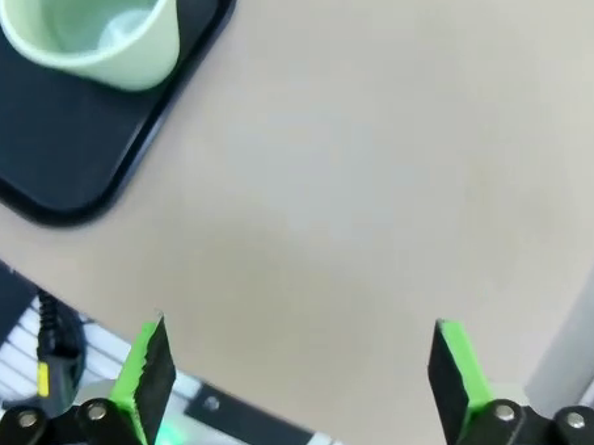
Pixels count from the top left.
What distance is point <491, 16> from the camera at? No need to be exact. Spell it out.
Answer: Thirty-seven centimetres
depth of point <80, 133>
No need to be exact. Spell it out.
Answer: Thirty-three centimetres
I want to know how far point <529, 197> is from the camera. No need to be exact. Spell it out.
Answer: Forty centimetres
